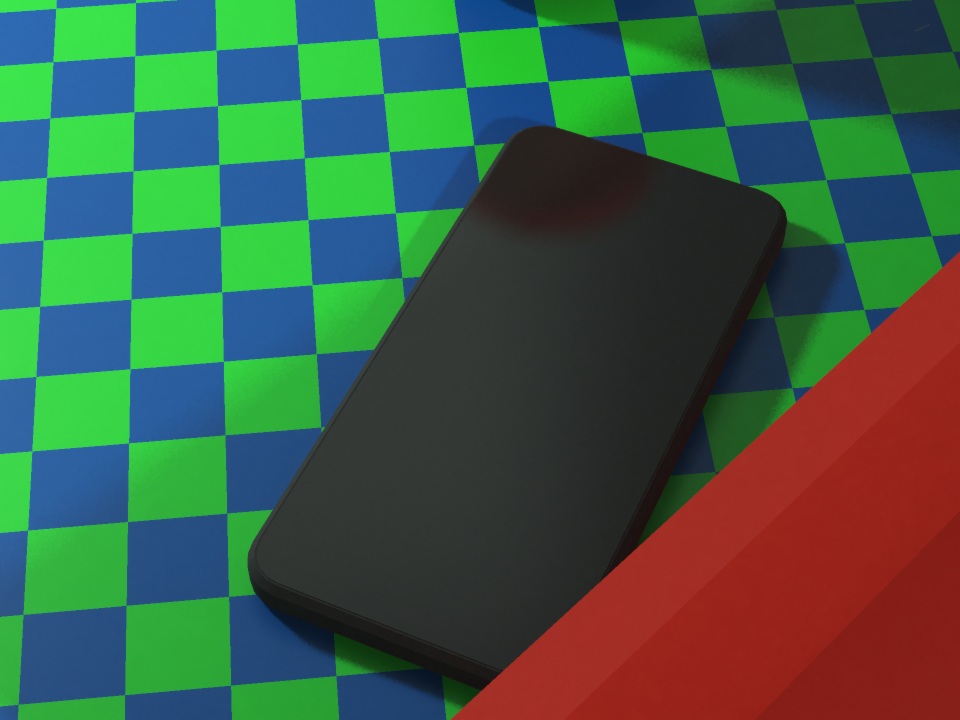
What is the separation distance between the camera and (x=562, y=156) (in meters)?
0.463

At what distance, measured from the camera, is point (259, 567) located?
0.391 metres

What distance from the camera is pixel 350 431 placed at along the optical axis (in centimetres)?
41.2

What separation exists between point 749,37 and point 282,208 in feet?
0.418

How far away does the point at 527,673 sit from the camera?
0.299 m

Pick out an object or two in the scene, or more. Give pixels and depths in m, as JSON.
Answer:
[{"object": "phone", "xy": [520, 405], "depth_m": 0.416}]

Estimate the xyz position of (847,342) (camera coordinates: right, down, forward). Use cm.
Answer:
(8.0, -0.4, 43.7)

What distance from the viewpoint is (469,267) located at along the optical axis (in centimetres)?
44.1

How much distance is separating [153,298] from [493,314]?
0.077m

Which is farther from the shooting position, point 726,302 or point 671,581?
point 726,302

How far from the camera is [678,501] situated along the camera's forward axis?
1.346 ft

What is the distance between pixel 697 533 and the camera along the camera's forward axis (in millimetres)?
315

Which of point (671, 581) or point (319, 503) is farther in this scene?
point (319, 503)

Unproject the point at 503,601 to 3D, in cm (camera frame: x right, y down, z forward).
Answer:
(0.5, 4.7, 38.6)

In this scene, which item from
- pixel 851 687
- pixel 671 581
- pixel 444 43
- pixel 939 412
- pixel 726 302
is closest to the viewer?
pixel 671 581

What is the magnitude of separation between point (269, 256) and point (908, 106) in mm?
159

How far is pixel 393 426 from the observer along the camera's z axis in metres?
0.413

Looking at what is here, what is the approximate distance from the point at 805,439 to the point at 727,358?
4.21 inches
